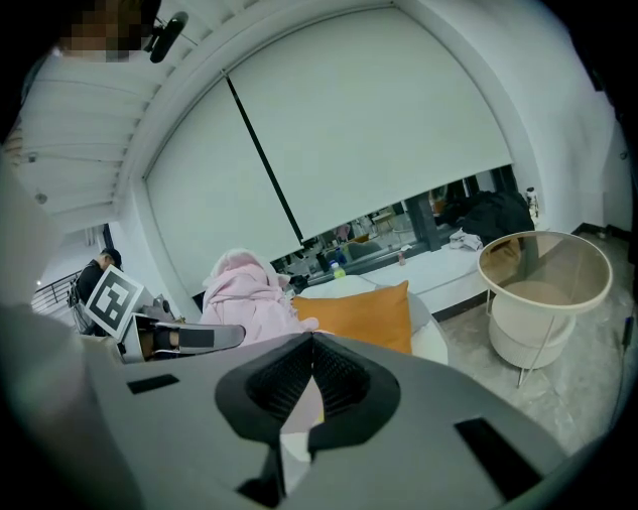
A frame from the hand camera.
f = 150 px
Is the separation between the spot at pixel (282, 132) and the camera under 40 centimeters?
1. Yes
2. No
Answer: 2
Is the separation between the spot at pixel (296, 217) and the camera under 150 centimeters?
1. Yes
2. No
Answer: 1
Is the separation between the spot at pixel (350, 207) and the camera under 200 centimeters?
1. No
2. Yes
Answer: 2
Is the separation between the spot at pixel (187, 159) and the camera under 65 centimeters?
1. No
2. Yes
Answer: 1
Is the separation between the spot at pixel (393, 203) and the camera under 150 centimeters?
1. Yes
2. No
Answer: 1
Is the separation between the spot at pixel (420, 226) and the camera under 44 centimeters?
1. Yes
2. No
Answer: 2
